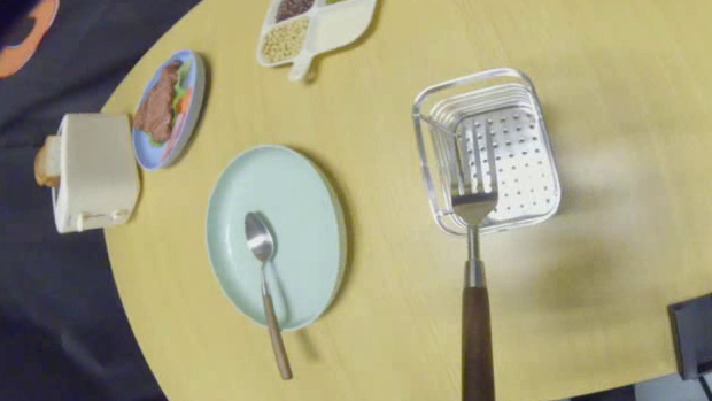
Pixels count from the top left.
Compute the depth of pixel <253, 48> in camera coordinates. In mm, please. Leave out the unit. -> 452
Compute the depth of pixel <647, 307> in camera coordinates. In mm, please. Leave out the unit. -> 209
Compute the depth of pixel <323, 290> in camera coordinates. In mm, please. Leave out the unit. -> 358
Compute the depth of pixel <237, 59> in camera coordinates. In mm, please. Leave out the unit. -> 467
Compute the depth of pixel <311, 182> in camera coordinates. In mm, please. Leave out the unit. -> 366
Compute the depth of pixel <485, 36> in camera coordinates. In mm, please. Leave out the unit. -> 295
